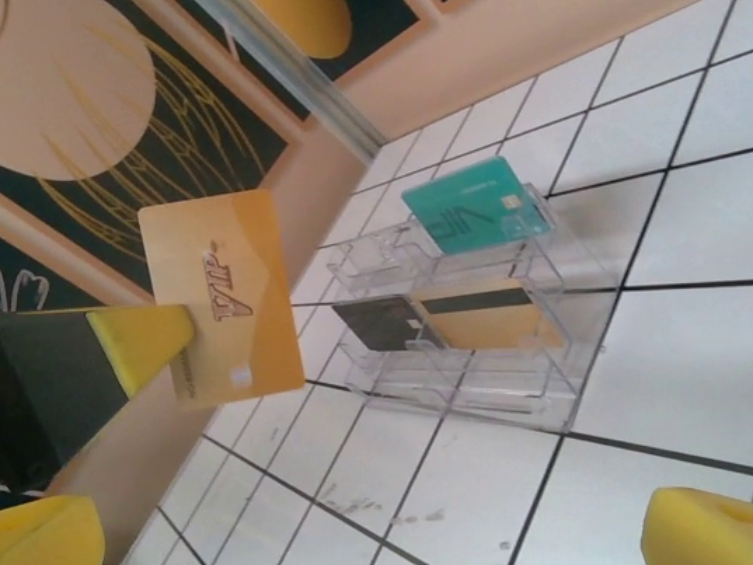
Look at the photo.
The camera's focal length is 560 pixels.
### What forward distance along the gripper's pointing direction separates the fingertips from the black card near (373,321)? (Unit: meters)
That'd be 0.310 metres.

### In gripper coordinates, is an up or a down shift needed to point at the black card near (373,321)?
Go down.

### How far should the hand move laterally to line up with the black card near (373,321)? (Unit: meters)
0.008 metres to the right, roughly.

